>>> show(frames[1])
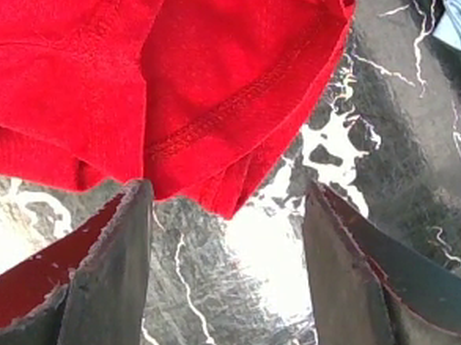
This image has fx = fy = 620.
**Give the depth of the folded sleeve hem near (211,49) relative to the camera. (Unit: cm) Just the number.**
26.4

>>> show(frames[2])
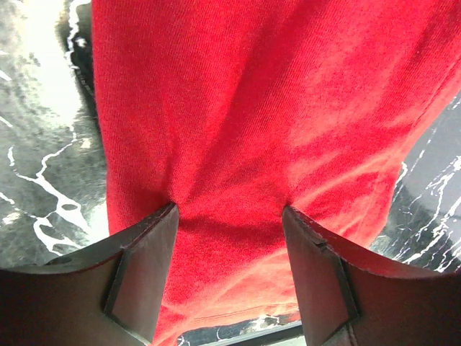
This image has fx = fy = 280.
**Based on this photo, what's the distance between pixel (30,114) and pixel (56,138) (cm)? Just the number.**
1.2

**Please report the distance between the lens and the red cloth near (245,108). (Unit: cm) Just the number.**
12.2

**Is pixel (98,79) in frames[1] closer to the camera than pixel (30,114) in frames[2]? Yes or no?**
no

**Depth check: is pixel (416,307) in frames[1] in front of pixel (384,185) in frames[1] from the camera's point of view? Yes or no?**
yes

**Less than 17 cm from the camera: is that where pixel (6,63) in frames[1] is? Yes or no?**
no

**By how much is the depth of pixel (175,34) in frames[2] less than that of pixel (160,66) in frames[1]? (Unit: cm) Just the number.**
16.3

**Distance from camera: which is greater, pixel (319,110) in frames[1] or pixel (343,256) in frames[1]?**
pixel (319,110) in frames[1]

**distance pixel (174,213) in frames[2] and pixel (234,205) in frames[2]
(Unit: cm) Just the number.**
3.3

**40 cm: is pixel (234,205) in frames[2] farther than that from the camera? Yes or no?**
no

